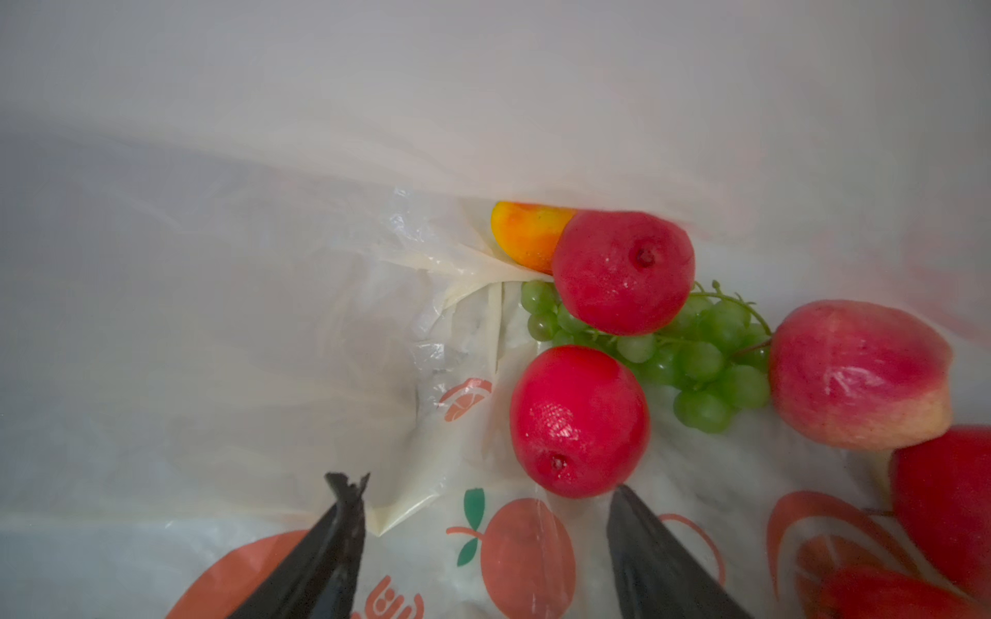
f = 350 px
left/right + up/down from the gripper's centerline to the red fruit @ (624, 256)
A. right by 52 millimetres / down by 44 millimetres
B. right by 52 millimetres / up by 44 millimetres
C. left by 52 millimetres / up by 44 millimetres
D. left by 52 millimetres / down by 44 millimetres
B. right by 52 millimetres / up by 44 millimetres
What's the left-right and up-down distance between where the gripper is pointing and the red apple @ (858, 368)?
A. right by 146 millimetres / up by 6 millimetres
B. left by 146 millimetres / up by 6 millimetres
A. right by 146 millimetres / up by 6 millimetres
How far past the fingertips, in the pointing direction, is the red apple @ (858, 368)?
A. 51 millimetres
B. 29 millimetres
A. 51 millimetres
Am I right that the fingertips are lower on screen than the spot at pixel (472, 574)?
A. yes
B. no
B. no
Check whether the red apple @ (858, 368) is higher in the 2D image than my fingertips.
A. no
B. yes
B. yes
